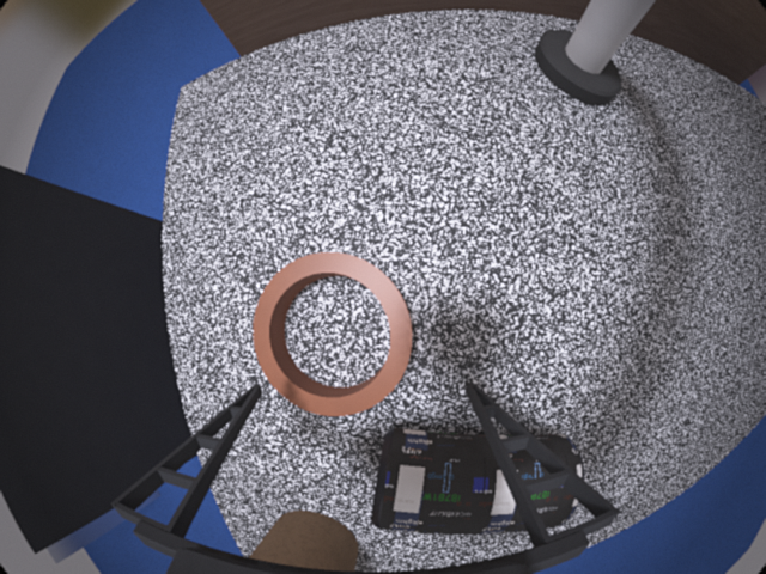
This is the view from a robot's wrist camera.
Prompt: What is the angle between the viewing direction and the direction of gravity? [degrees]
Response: 6 degrees.

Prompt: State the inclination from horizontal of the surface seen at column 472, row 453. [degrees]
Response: 67 degrees.

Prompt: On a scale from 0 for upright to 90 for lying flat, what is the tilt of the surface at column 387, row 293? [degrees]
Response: 90 degrees.

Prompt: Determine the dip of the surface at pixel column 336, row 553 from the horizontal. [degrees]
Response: 88 degrees.

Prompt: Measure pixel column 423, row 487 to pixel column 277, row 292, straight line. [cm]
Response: 14 centimeters.

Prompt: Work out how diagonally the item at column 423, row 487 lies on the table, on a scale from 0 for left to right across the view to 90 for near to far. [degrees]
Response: 6 degrees.

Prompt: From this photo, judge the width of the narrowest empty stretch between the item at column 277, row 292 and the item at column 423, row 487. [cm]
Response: 2 centimeters.

